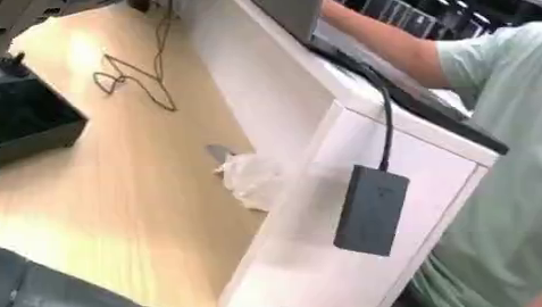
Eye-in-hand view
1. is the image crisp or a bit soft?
a bit soft
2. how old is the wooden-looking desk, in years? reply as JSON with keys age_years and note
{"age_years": null, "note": "can't tell the desk's age from a photo"}
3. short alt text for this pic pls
Tilted view of a desk with a dangling black box
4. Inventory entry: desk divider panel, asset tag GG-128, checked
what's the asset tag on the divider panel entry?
GG-128
5. Can you see whether the small black box seen at 369,210 or the spot at 438,193 is farther from the camera? Reply in plain English.
The farther one is the spot at 438,193.
6. Quick one: the spot at 514,238 or the spot at 132,106, which is farther out from the camera? Reply in plain English.
The spot at 132,106 is further.
